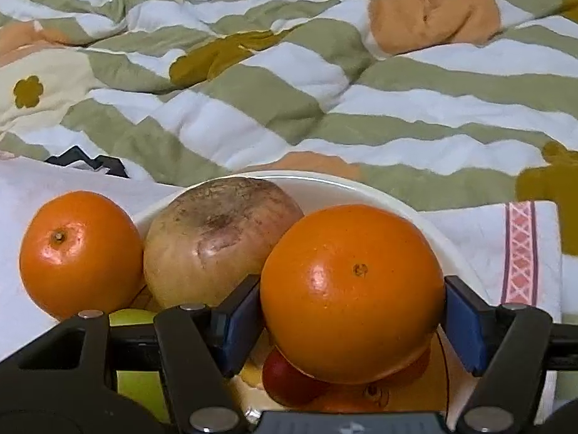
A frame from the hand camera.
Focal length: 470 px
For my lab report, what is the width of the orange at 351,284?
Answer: Probably around 5.0 centimetres.
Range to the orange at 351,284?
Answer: Roughly 11.5 centimetres from the viewpoint.
